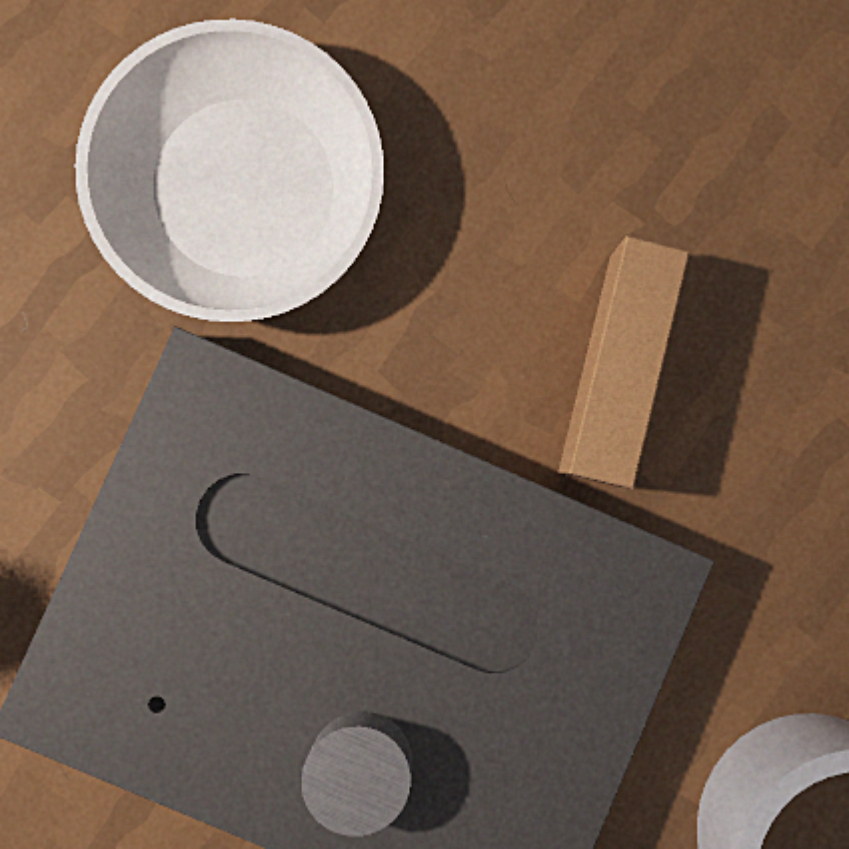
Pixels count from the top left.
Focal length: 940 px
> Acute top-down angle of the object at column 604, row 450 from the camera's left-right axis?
76 degrees
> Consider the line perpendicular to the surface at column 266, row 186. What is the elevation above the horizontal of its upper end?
90 degrees
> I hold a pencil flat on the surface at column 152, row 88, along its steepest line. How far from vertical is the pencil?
38 degrees
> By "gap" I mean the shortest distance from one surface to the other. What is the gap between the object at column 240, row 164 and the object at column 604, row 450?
0.09 metres
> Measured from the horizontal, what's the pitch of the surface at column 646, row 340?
0 degrees
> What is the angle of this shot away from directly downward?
3 degrees
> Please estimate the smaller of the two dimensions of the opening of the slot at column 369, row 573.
0.03 metres
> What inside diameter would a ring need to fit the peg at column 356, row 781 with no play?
0.04 metres
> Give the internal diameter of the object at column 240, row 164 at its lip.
0.10 metres
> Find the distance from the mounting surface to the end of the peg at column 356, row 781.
0.02 metres
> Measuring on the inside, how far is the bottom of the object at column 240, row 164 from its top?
0.02 metres
